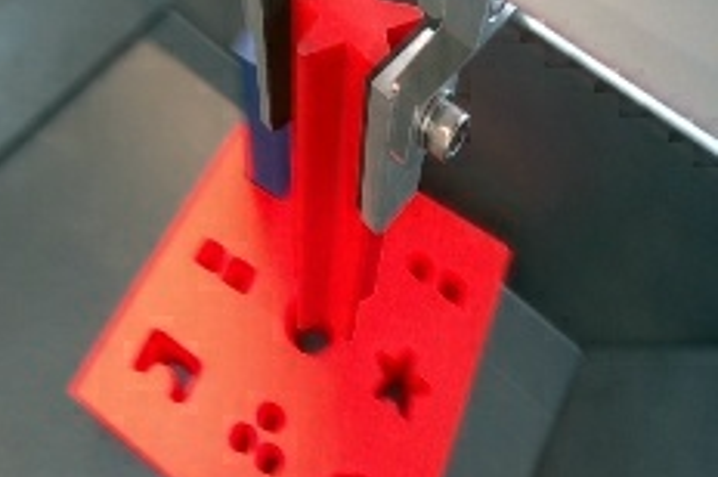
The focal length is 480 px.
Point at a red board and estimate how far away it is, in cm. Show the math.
Location: (199, 370)
Edges: (149, 265), (446, 451)
Apparent size = √((446 - 149)² + (451 - 265)²) = 350 px
Physical size ≈ 22.9 cm
Depth = focal length · physical size / apparent size = 480 · 22.9 / 350 = 31.4 cm
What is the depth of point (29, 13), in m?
0.462
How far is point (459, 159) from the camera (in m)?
0.389
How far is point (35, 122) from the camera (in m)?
0.467
